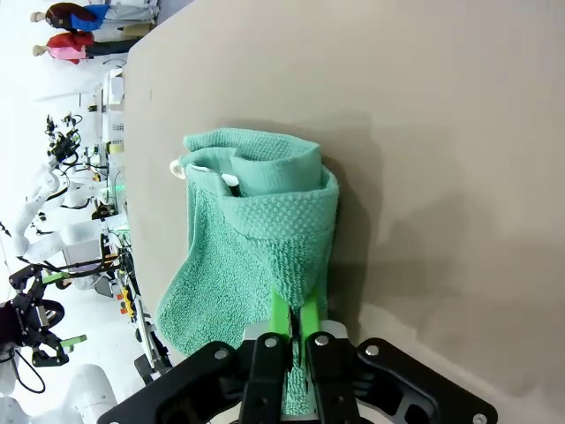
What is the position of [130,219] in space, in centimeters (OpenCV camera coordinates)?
(-36.1, 0.5, 69.5)

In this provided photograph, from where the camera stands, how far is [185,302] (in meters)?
0.211

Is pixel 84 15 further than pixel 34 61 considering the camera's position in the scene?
No

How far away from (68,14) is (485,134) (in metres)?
4.501

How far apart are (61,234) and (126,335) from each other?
2.410 m

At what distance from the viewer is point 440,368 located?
11.8cm

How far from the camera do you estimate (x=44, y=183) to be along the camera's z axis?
1376mm

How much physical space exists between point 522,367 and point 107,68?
5.308 meters

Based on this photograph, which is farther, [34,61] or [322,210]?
[34,61]

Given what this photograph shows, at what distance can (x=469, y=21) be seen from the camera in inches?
3.43

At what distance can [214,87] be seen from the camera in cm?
25.0

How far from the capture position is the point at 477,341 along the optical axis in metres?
0.104

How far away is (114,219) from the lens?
1.650m

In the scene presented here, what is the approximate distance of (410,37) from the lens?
0.356 feet

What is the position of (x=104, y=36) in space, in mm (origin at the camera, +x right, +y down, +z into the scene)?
(-2538, -2560, 3514)

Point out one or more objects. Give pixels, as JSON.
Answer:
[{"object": "towel", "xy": [255, 238]}, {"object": "small white tag", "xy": [230, 179]}]

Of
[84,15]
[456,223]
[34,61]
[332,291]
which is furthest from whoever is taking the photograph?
[34,61]

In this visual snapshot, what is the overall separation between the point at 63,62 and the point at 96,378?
477.5cm
